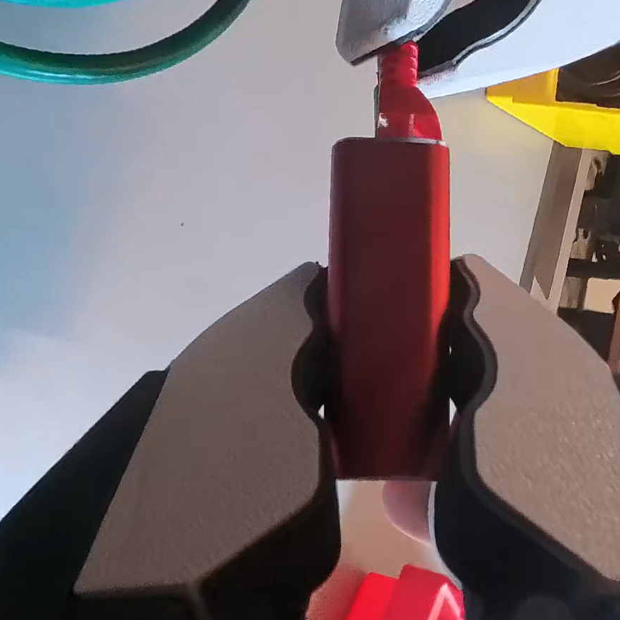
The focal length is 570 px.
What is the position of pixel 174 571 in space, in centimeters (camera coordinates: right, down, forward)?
(-1.4, 2.9, 6.8)

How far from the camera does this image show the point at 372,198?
0.345 feet

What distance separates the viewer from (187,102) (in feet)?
0.611

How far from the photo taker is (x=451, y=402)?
105mm

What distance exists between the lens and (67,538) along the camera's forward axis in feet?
0.239

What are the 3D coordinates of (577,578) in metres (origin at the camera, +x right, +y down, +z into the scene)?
(0.030, 0.030, 0.060)

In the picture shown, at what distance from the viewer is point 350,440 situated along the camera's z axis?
0.103m

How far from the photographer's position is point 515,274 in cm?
51.3

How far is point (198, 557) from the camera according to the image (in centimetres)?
6.9

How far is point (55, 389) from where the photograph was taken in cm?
16.8

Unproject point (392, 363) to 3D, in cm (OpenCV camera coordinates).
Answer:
(1.6, 1.0, 10.2)

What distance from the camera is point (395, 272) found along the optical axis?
0.340ft
